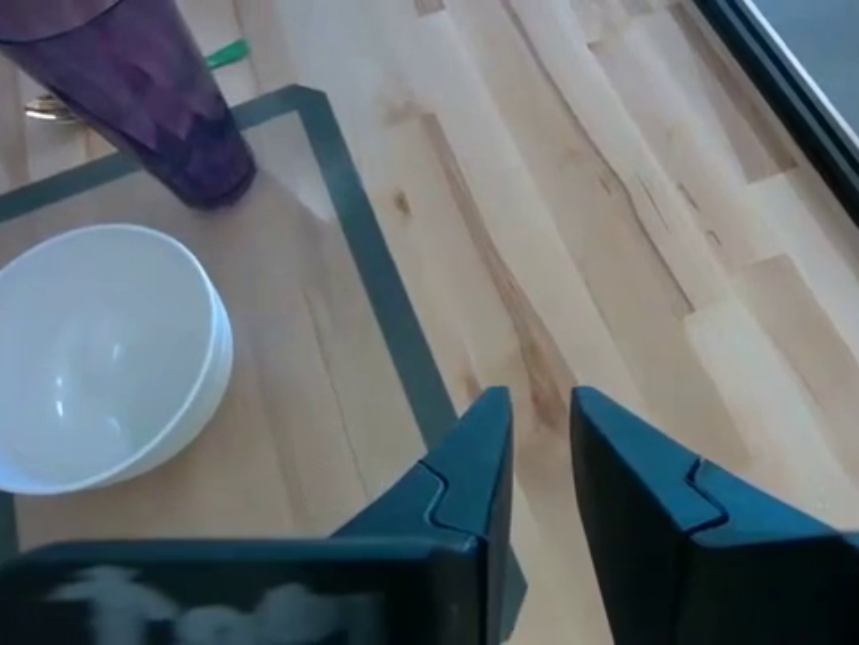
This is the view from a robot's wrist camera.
Prompt: Estimate the left/right move needed to align the gripper with the purple cup. In centimeters, please. Use signs: + is left.
Response: 20

Prompt: What direction, left or right, puts the gripper in line with the white bowl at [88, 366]?
Response: left

Prompt: How much do I need to move up or down, in my own frame, to center the gripper on the purple cup in centimeters? Use signs: + is down.
Response: -8

Prompt: would 12 cm of forward travel leave the gripper short of the white bowl
Return a boolean.
Response: True

Prompt: would 9 cm of forward travel leave the gripper short of the purple cup
Return a boolean.
Response: True

